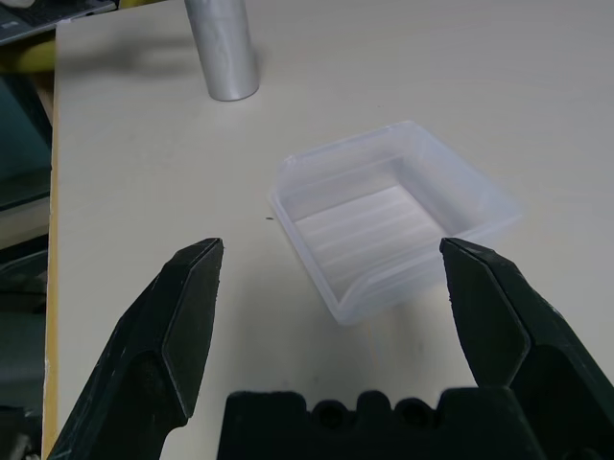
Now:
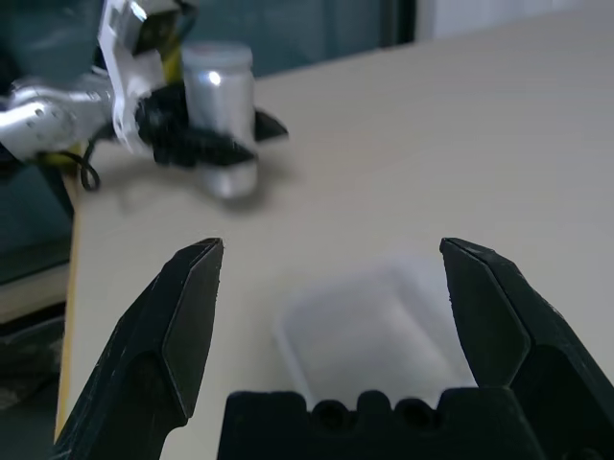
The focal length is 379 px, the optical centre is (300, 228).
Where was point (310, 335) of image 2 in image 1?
[308, 220]
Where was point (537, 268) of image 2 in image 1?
[540, 163]
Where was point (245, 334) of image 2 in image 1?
[241, 220]
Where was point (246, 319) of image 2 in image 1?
[241, 207]
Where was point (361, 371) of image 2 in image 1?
[360, 250]
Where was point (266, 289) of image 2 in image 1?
[262, 181]
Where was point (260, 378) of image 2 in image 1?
[257, 257]
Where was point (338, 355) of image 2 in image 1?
[337, 236]
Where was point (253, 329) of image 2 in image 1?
[249, 215]
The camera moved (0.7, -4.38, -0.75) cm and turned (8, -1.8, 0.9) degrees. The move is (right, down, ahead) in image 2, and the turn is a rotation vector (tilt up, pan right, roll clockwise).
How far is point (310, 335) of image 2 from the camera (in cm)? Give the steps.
Match in image 1: (308, 220)
Lens distortion: small
Without the rotation = (308, 220) rotated by (-8, 1.8, -0.9) degrees = (320, 273)
Shift in y = 273 - 335 = -62 px
Pixels from centre = 273 - 228 = 45 px
Depth = (focal length * move down - pixels from centre * move ahead) / shift = (379 * (-4.38) - 45 * (-0.75)) / (-62) = (-1660.02 - (-33.75)) / (-62) = -1626.27 / (-62) = 26.2 cm
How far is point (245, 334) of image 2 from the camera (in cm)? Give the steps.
Match in image 1: (241, 220)
Lens distortion: small
Without the rotation = (241, 220) rotated by (-8, 1.8, -0.9) degrees = (253, 274)
Shift in y = 274 - 334 = -60 px
Pixels from centre = 274 - 228 = 46 px
Depth = (focal length * move down - pixels from centre * move ahead) / shift = (379 * (-4.38) - 46 * (-0.75)) / (-60) = (-1660.02 - (-34.5)) / (-60) = -1625.52 / (-60) = 27.1 cm
